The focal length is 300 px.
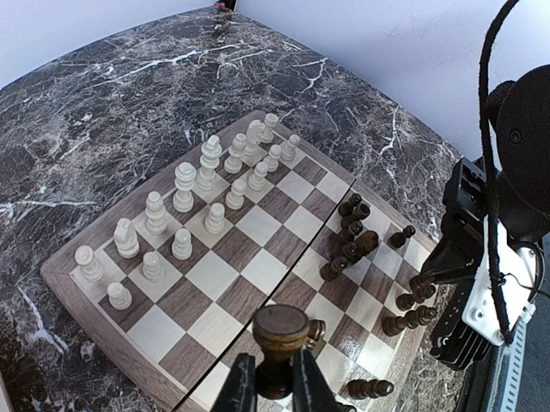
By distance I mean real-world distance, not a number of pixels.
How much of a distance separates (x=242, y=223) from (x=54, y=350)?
0.190 metres

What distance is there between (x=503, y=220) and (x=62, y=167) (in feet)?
1.248

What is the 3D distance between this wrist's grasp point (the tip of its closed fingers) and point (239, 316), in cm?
11.6

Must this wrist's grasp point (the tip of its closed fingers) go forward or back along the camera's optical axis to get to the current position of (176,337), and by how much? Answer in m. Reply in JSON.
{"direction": "forward", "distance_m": 0.090}

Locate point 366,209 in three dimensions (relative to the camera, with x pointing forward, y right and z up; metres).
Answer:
(0.258, 0.089, -0.002)

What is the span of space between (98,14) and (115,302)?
1.604 feet

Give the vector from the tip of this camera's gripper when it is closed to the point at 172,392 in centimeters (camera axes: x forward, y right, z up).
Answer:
(6.8, -6.5, -6.7)

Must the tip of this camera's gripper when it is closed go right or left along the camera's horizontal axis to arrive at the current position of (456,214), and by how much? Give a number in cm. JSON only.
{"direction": "right", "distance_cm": 12.0}

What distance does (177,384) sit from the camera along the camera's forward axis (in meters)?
0.165

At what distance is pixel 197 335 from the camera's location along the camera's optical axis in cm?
18.8

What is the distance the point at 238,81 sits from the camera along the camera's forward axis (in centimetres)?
40.8

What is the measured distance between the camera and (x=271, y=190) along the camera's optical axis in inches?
10.89

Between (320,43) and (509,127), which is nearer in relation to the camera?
(509,127)

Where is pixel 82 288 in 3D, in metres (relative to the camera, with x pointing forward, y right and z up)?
(0.179, -0.133, -0.059)

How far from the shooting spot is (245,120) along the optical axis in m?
0.324

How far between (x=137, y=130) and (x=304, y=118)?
22.3 cm

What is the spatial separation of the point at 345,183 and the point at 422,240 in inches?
4.38

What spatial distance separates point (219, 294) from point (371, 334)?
0.132m

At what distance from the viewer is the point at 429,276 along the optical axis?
23.2cm

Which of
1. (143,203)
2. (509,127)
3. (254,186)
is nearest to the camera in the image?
(509,127)

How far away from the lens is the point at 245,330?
20.0cm

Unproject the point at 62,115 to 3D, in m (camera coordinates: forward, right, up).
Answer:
(0.285, -0.248, 0.111)

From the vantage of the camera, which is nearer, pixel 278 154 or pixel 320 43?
pixel 278 154

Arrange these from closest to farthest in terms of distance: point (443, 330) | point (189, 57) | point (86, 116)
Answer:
1. point (443, 330)
2. point (86, 116)
3. point (189, 57)

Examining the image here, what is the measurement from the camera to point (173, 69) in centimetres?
38.4

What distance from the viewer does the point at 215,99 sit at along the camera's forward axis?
1.209 feet
